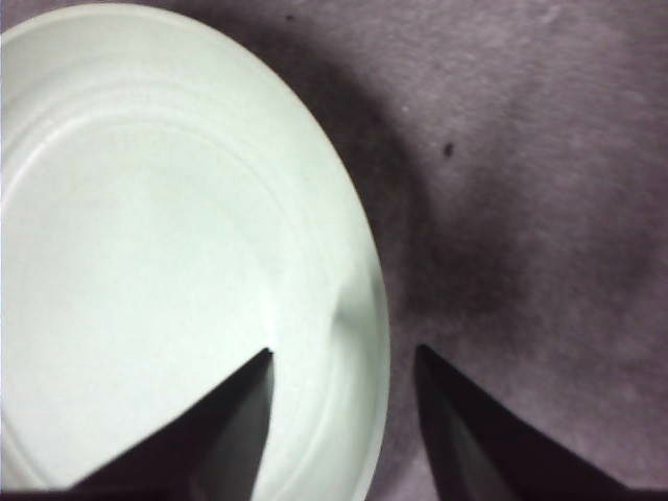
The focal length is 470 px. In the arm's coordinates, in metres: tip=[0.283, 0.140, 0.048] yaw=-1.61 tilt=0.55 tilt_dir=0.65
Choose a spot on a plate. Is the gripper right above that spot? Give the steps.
Plate: at (186, 234)
Where the gripper would land: (356, 356)
Gap right in the image ~ -0.064 m
Gap up in the image ~ 0.036 m
Image right, in the arm's axes = (cos(yaw), sin(yaw)) = (cos(-1.61), sin(-1.61)) = (-0.039, -0.999)
Image up, in the arm's axes = (-sin(yaw), cos(yaw)) = (0.999, -0.039)
Move = gap right * image right + gap up * image up = -0.064 * (-0.039, -0.999) + 0.036 * (0.999, -0.039) = (0.038, 0.063) m
Goal = tip + move = (0.283, 0.140) + (0.038, 0.063) = (0.321, 0.203) m
Distance to move = sqrt(0.038**2 + 0.063**2) = 0.074 m
Lined up (within 0.02 m)? 0.074 >= 0.02, so no
